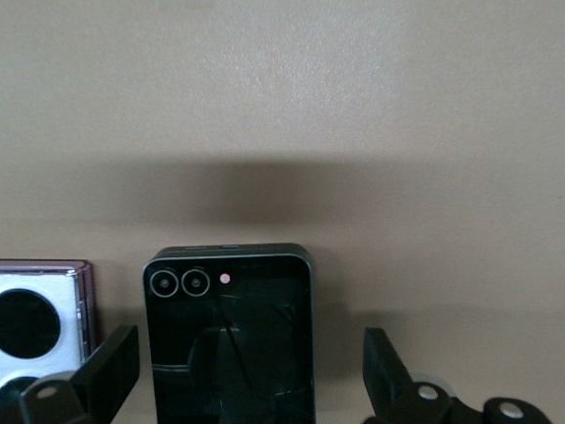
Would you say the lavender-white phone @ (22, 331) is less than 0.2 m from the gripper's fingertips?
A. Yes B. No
A.
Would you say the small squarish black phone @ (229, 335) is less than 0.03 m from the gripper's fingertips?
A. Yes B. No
A.
